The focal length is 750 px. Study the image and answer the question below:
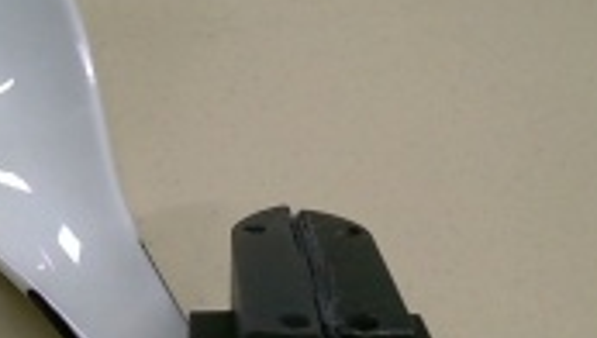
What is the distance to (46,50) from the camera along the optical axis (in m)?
0.108

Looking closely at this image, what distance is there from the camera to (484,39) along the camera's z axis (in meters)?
0.199

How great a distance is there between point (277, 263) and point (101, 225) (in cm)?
2.6

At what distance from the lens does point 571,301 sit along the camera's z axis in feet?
0.529

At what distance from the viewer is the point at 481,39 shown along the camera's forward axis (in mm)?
198

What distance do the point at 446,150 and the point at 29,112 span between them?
0.095m

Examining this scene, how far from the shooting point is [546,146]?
187mm

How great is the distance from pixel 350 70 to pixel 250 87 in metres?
0.028

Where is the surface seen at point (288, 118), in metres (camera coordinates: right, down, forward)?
(-0.002, -0.009, 0.149)

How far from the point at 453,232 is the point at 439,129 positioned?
27 mm

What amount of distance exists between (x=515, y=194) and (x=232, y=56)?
70 mm

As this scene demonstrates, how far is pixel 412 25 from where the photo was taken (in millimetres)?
187

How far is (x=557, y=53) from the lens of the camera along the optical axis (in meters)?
0.213

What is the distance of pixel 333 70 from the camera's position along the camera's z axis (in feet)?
0.538

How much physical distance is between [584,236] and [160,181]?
101 millimetres

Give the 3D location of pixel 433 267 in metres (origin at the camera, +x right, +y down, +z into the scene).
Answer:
(0.026, 0.019, 0.147)

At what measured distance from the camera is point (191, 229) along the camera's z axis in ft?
0.407

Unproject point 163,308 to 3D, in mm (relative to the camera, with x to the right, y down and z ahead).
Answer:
(-18, 18, 96)
